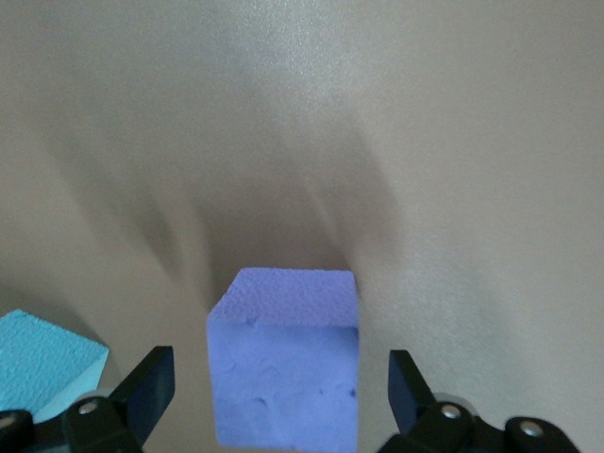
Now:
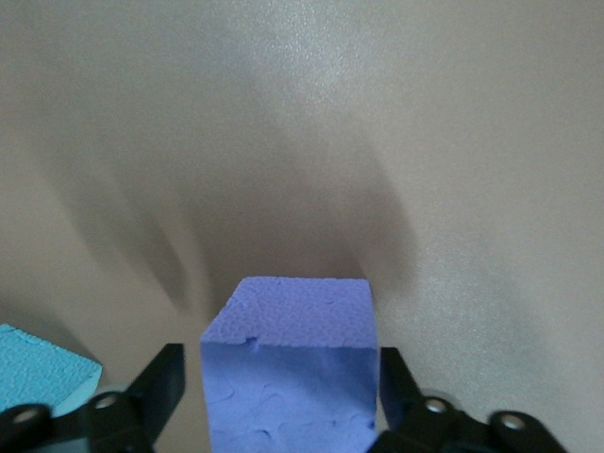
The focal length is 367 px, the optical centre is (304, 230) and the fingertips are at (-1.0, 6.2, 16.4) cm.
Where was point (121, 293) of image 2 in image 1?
[128, 281]
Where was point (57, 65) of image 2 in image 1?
[74, 73]
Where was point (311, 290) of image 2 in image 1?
[302, 279]
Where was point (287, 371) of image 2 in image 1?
[281, 347]
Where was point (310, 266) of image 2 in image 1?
[301, 258]
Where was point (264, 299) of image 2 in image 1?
[261, 287]
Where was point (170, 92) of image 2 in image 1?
[177, 100]
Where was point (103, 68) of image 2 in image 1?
[116, 77]
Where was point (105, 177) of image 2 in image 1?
[115, 176]
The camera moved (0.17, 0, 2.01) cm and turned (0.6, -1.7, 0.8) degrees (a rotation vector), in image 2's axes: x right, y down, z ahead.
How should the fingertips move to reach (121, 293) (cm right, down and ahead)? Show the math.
Match in image 1: (128, 281)
Lens distortion: small
Without the rotation = (128, 281) rotated by (-0.6, 1.7, -0.8) degrees = (142, 287)
Parallax in x = 142 - 121 = 21 px
Pixels from centre = 142 - 304 = -162 px
Depth = (focal length × move right - pixels from centre × move ahead) / parallax = (367 × 0.17 - (-162) × 2.01) / 21 = (62.39 - (-325.62)) / 21 = 388.01 / 21 = 18.5 cm
Right of the camera = (x - centre x) × depth / focal length = (121 - 304) × 18.5 / 367 = -9.2 cm
Down from the camera = (y - centre y) × depth / focal length = (293 - 230) × 18.5 / 367 = 3.2 cm
Offset = (right, down, depth) - fingertips = (-9.2, 3.2, 18.5) - (-1.0, 6.2, 16.4) = (-8.2, -3.0, 2.1) cm
Would the fingertips close on that exact spot? no
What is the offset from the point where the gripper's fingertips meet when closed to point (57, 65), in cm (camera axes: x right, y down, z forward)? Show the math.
Match in image 1: (74, 73)
Lens distortion: small
Without the rotation = (74, 73) rotated by (-0.6, 1.7, -0.8) degrees = (88, 83)
Parallax in x = 88 - 57 = 31 px
Pixels from centre = 88 - 304 = -216 px
Depth = (focal length × move right - pixels from centre × move ahead) / parallax = (367 × 0.17 - (-216) × 2.01) / 31 = (62.39 - (-434.16)) / 31 = 496.55 / 31 = 16.0 cm
Right of the camera ≈ -10.9 cm
Down from the camera ≈ -7.3 cm
Offset = (right, down, depth) - fingertips = (-10.9, -7.3, 16.0) - (-1.0, 6.2, 16.4) = (-9.9, -13.5, -0.4) cm
Would the fingertips close on that exact spot? no
